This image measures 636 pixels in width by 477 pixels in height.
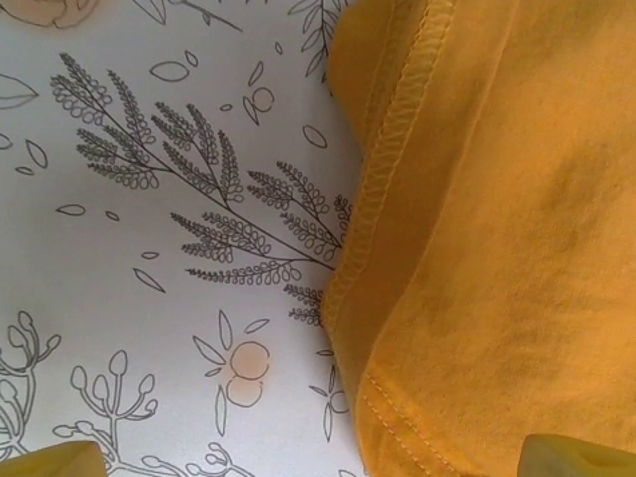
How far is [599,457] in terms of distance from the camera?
7.9cm

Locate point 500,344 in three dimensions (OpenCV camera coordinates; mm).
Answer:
(46, 27, 132)

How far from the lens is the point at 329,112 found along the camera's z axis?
0.14 metres

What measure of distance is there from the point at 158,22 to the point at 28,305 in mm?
73

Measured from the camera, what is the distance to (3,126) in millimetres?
114

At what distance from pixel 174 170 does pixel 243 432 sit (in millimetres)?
70

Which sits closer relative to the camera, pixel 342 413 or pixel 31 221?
pixel 31 221

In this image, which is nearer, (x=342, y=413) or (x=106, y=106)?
(x=106, y=106)

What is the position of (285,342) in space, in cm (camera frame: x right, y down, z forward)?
(-0.9, 2.8, 13.8)

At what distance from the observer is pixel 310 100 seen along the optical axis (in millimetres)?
140

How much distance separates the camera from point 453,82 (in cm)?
12.4

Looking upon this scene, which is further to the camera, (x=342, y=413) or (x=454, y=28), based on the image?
(x=342, y=413)

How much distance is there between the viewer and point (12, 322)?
0.12 metres

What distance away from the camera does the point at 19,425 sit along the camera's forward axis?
0.377ft

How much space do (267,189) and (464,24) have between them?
6.0 cm

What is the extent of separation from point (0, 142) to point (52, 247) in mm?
25

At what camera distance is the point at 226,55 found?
0.13m
